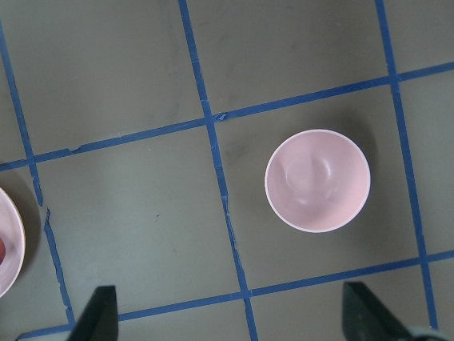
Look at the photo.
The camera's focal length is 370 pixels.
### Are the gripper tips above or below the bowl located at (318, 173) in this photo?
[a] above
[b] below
[b]

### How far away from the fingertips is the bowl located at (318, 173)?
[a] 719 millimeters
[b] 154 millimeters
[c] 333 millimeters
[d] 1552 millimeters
[c]

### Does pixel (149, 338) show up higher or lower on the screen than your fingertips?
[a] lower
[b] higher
[a]

